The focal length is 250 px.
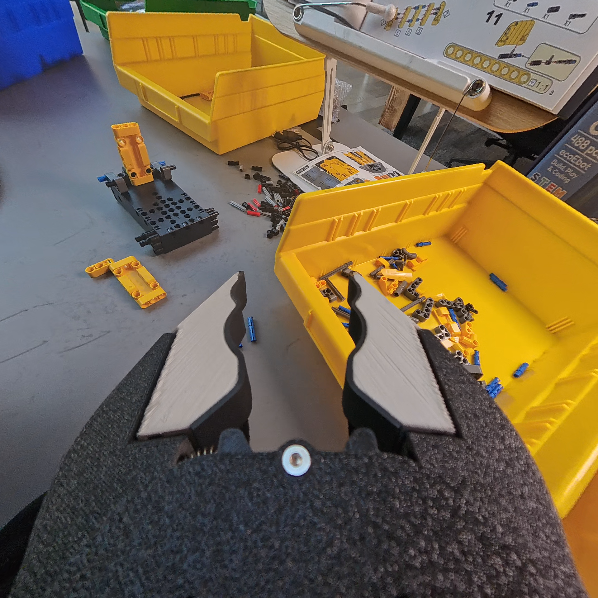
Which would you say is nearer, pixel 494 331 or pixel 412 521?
pixel 412 521

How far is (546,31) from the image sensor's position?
0.630 feet

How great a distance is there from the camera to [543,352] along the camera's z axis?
0.28m

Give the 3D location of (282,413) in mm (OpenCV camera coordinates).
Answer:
(-13, 89, 197)

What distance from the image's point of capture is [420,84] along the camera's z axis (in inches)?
9.47

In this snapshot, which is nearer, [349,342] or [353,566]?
[353,566]

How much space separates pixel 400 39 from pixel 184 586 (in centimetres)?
36.1

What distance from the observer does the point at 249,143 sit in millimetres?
412

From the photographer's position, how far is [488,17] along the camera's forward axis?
20.3 cm

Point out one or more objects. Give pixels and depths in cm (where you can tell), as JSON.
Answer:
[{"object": "blue pin", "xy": [251, 329]}, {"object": "black perforated chassis", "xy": [171, 216], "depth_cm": 25.8}, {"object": "stand", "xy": [399, 55], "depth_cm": 22.6}, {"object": "leaflet", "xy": [339, 168], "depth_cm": 39.8}]

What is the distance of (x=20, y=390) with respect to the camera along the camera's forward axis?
0.17 m

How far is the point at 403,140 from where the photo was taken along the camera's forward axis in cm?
225.1

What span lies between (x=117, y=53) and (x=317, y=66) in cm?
30.0

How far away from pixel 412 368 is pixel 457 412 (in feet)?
0.05

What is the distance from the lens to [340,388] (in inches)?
8.47

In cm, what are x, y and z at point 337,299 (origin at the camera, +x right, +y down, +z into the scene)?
(4.1, 0.1, 26.6)

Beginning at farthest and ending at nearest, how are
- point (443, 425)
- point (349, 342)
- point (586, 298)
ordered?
point (586, 298)
point (349, 342)
point (443, 425)

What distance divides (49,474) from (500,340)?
396 mm
